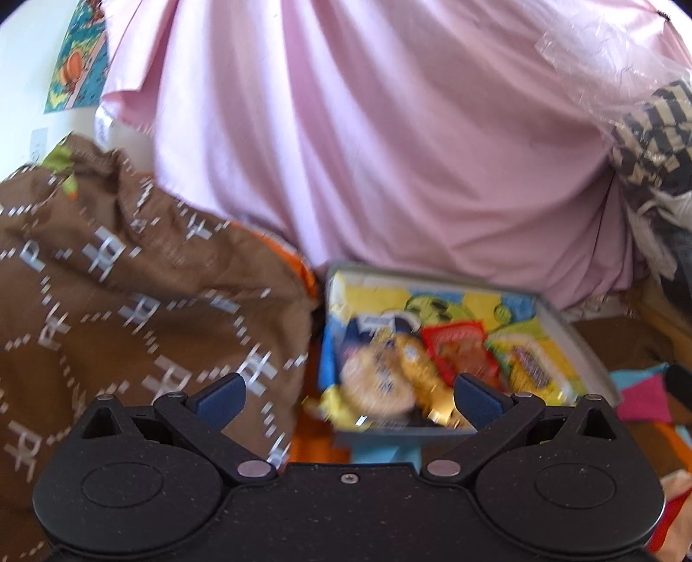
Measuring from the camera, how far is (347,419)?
23.6 centimetres

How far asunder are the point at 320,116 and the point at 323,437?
14.67 inches

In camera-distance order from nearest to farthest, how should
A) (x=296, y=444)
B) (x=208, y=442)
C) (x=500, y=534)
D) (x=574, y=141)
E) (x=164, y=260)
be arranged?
(x=500, y=534) → (x=208, y=442) → (x=164, y=260) → (x=296, y=444) → (x=574, y=141)

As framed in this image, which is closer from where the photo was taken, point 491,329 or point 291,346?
point 291,346

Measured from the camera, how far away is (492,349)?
32.9cm

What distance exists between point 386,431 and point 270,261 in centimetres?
19.3

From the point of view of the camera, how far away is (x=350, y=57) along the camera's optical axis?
0.352m

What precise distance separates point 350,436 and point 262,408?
70mm

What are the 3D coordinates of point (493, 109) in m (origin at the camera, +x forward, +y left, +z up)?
(0.390, -0.217, 0.284)

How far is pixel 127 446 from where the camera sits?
0.059m

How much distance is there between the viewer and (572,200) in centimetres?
44.5

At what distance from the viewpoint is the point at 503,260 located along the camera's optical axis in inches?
17.83

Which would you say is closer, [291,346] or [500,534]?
[500,534]

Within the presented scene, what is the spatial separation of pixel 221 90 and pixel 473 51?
1.161 ft

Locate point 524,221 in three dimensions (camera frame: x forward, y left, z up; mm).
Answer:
(432, -267, 116)

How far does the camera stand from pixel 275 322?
0.820ft

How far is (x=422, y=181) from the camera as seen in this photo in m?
0.412

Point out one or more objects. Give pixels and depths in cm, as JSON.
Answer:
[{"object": "round biscuit pack", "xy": [374, 381], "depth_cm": 26.5}, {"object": "yellow packet", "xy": [534, 368], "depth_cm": 29.8}, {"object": "pink sheet", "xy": [389, 151], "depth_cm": 39.5}, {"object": "gold packet", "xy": [418, 368], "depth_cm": 28.0}, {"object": "red packet", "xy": [461, 348], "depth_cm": 33.8}, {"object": "grey-rimmed tray", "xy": [567, 333], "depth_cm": 39.7}]
